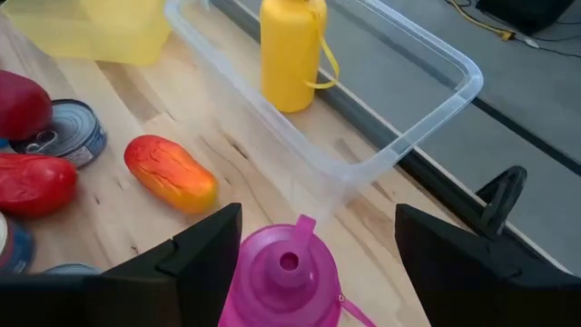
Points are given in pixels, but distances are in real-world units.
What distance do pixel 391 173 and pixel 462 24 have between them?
232.5cm

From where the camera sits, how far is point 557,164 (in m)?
1.489

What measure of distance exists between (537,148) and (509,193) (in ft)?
5.302

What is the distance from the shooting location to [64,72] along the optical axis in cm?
42.1

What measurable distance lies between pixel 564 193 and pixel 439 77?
1618mm

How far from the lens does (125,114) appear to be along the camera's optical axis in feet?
1.275

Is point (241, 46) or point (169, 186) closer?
point (169, 186)

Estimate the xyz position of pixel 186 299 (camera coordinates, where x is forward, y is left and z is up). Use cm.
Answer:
(6.4, 2.3, -2.9)

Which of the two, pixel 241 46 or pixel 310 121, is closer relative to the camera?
pixel 310 121

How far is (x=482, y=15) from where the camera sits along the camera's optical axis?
2217 millimetres

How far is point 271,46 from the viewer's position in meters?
0.329

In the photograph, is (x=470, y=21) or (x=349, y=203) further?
(x=470, y=21)

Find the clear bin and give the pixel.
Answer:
(428, 100)

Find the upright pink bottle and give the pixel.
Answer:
(289,282)

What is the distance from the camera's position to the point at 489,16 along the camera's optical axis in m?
2.216

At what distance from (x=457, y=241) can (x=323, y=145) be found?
1.039ft

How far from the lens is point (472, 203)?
1.111 feet

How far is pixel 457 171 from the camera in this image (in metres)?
1.434

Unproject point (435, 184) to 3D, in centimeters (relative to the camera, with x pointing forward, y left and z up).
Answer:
(35.4, -17.3, -2.3)
